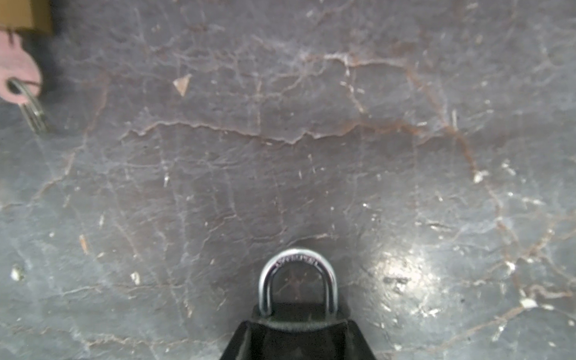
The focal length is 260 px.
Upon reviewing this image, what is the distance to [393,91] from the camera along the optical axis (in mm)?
78

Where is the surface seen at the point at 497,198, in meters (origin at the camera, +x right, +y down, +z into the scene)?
(0.068, 0.006, 0.082)

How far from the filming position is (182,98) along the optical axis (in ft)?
0.27

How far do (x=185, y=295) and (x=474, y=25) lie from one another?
125mm

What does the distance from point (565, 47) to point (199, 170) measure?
0.12m

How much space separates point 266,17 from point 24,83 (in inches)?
2.91

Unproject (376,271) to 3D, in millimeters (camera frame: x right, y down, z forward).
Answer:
(31, 30, 89)

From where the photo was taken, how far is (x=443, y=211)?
0.275 ft

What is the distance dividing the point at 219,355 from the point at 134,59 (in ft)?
0.34

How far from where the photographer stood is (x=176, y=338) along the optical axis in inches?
3.94

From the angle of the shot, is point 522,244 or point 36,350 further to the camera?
point 36,350

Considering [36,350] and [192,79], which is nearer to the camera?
[192,79]

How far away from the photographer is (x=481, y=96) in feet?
0.25

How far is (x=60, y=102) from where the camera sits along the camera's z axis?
8.7 centimetres

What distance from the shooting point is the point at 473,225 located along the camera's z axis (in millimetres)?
84

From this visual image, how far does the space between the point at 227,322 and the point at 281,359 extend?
0.095ft

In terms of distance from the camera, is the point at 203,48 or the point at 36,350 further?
the point at 36,350

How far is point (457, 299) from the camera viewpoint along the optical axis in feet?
0.29

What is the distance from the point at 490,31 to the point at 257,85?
0.07m

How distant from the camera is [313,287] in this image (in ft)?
0.30

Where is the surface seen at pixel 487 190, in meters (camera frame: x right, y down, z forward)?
(0.065, 0.003, 0.082)
